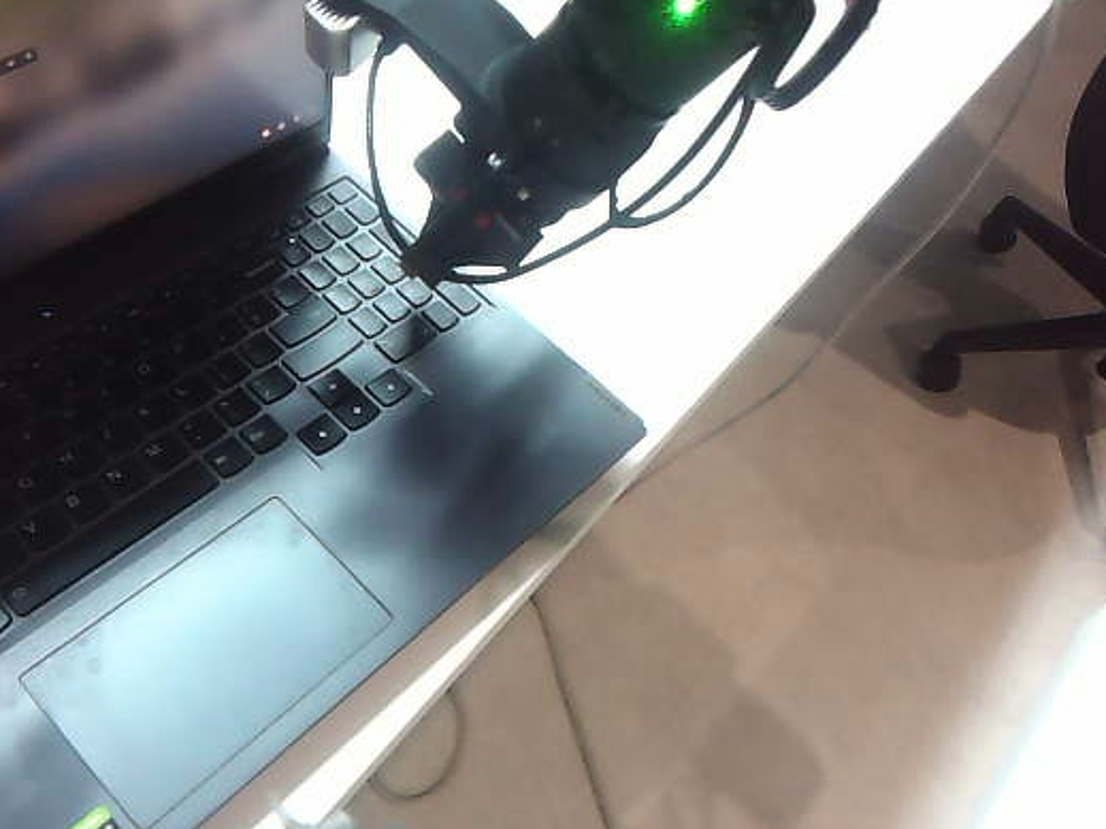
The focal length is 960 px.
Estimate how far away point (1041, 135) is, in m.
2.01
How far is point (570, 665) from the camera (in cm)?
123.9
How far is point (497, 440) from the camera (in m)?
0.45
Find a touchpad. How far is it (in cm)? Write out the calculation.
Location: (171, 685)
Edge pixels: (81, 756), (326, 551)
Span in pixels = √((326 - 81)² + (756 - 551)²) = 319 px
Actual span ≈ 12.0 cm
Depth = focal length × actual span / span in pixels = 960 × 12.0 / 319 = 36.1 cm
